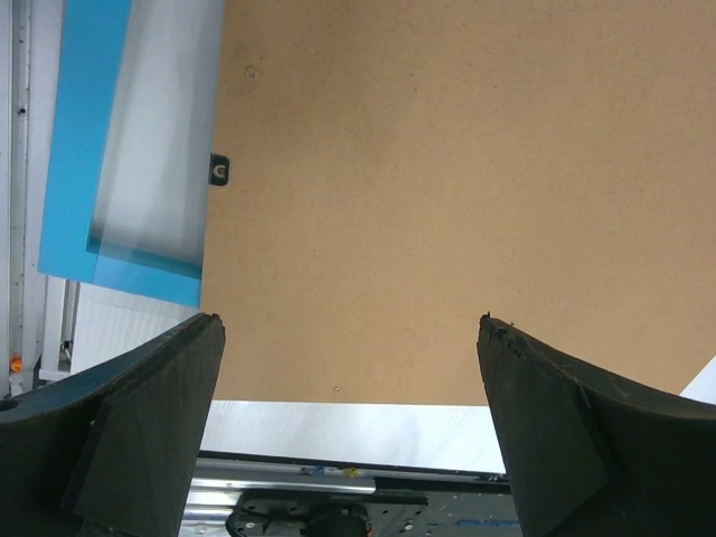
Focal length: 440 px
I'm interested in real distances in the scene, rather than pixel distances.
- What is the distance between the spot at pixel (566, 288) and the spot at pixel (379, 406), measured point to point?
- ~172 mm
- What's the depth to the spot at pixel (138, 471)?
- Close to 91 mm.
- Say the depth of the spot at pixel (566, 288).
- Depth: 290 mm.
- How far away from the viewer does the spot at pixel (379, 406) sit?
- Estimated at 360 mm.
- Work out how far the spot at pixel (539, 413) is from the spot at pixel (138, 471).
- About 89 mm apart.
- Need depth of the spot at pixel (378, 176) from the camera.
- I'd estimate 223 mm.
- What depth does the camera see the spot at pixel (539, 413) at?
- Looks like 100 mm.
